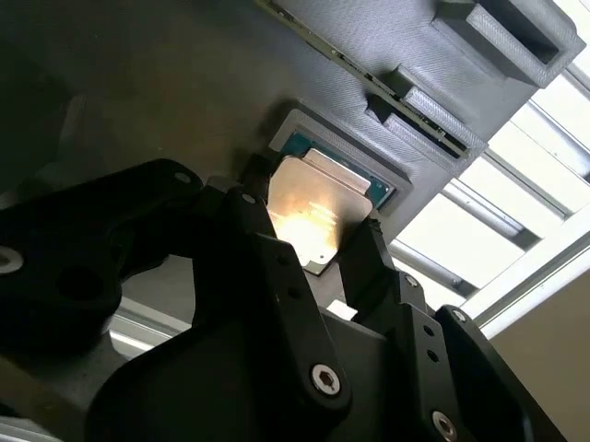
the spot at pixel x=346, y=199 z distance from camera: 147 millimeters
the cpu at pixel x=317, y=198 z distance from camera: 144 millimeters
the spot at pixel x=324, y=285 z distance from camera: 183 millimeters
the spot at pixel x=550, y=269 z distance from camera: 191 millimeters
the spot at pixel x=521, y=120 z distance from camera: 149 millimeters
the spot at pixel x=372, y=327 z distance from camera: 107 millimeters
